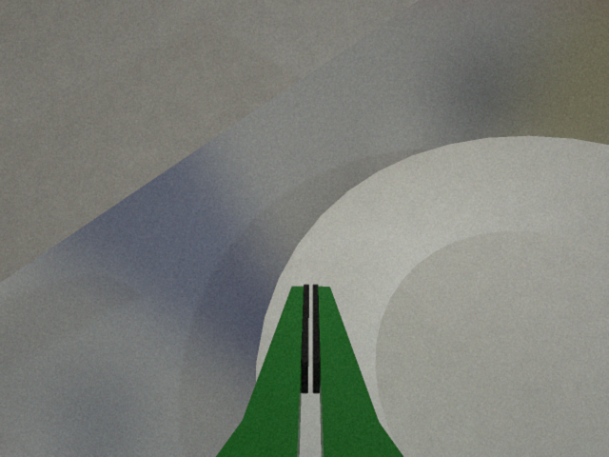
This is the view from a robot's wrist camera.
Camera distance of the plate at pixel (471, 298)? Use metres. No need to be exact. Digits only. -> 0.14
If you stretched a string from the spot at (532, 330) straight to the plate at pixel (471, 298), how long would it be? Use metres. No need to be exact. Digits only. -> 0.02
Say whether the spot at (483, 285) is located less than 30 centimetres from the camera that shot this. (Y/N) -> Y
